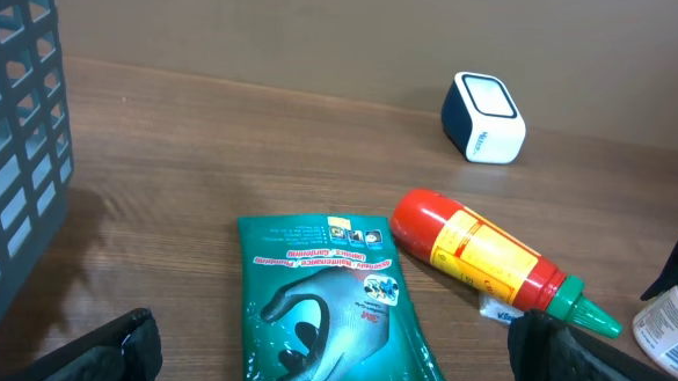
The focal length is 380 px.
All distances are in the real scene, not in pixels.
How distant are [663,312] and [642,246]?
18.5cm

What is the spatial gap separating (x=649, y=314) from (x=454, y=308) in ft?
0.56

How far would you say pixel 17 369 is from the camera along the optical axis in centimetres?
21.4

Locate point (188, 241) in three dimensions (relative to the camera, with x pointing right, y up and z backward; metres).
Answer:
(-0.126, -0.043, -0.315)

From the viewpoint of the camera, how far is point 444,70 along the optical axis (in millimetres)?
605

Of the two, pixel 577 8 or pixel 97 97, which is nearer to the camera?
pixel 97 97

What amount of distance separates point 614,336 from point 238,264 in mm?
276

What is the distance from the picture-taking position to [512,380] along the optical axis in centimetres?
27.0

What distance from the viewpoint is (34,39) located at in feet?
0.70

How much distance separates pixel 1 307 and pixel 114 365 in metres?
0.22

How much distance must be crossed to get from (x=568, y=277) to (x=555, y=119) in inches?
19.93

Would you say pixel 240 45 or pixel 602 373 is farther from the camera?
pixel 240 45

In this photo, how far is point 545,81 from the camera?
633 mm

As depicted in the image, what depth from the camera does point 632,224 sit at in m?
0.49

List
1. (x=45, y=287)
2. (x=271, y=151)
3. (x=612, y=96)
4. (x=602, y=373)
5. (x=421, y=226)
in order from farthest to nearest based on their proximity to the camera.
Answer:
(x=612, y=96) → (x=271, y=151) → (x=421, y=226) → (x=45, y=287) → (x=602, y=373)

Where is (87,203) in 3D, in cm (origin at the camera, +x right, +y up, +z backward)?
(-21.9, -1.1, -32.6)

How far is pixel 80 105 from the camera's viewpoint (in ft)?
1.46

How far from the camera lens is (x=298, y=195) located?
394 mm

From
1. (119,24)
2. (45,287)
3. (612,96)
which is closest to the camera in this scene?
(45,287)

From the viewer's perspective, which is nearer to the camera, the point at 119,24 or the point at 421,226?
the point at 421,226

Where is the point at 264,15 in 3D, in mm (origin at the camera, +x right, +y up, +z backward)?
(-105, 248, -535)

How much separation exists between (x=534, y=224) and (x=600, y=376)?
1.373 ft

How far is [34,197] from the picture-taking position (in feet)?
0.78
